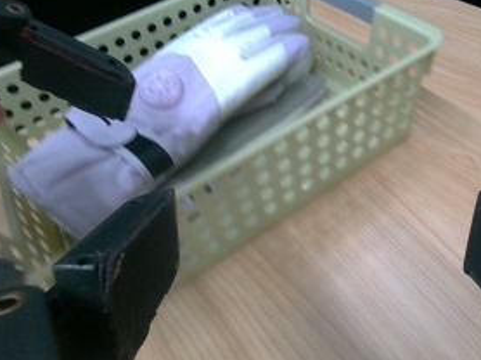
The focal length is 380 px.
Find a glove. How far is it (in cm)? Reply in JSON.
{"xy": [101, 163], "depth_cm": 22.7}
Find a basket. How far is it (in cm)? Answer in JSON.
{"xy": [269, 177], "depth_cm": 22.2}
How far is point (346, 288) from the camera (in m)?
0.228
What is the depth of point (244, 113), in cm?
30.2
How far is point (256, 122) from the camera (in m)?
0.304
